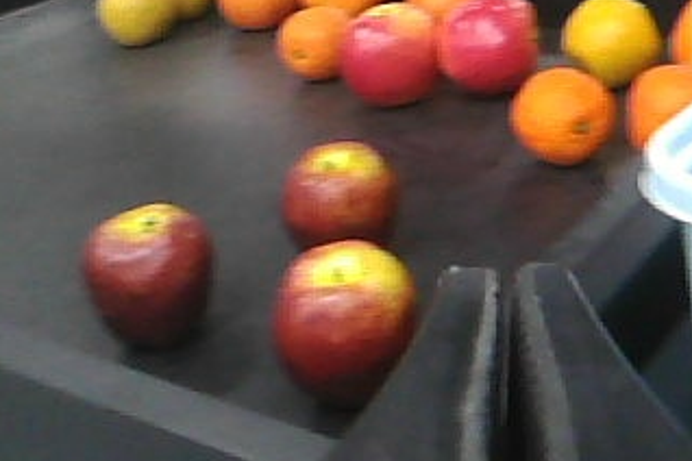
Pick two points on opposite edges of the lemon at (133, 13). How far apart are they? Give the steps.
True size ≈ 8.9 cm
Endpoints: (100, 24), (174, 0)
Size in pixels = √((174 - 100)² + (24 - 0)²) = 78 px
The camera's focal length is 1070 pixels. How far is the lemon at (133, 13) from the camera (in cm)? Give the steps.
Depth = focal length · true size / size in pixels = 1070 · 8.9 / 78 = 122.1 cm
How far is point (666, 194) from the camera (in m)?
0.452
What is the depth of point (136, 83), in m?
1.160
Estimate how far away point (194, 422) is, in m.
0.470
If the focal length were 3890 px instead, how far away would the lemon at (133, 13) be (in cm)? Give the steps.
Depth = focal length · true size / size in pixels = 3890 · 8.9 / 78 = 443.9 cm
